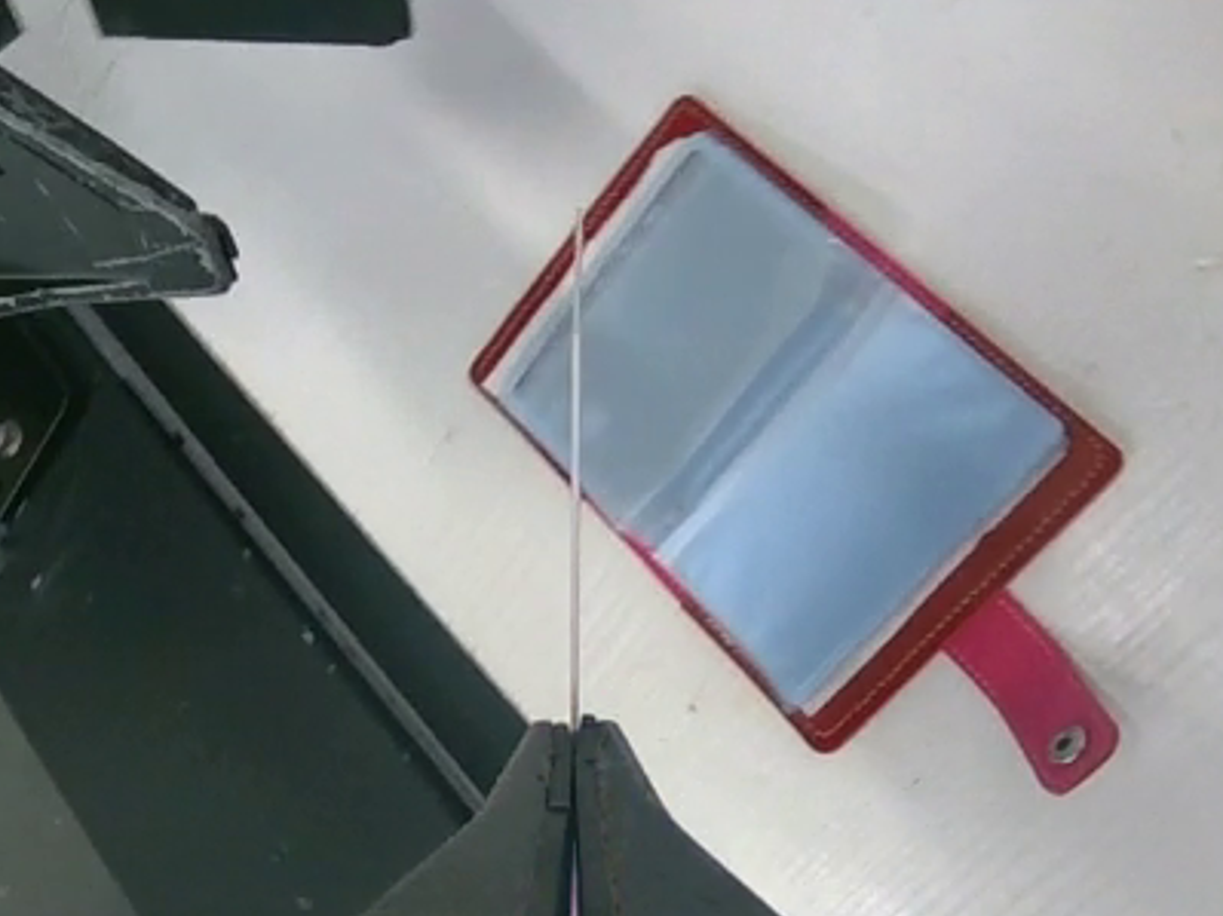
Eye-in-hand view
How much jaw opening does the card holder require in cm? 10.0 centimeters
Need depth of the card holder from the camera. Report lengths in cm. 30.5 centimeters
